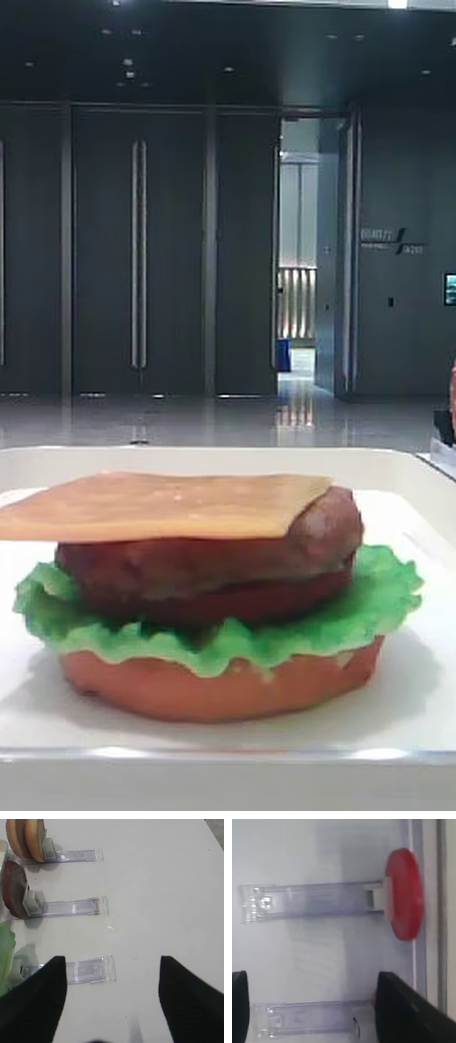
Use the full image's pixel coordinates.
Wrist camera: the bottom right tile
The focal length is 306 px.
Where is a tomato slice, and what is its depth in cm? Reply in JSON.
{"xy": [404, 902], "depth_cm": 25.2}
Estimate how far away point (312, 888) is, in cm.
31.5
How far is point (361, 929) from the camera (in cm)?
32.2
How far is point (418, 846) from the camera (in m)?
0.31
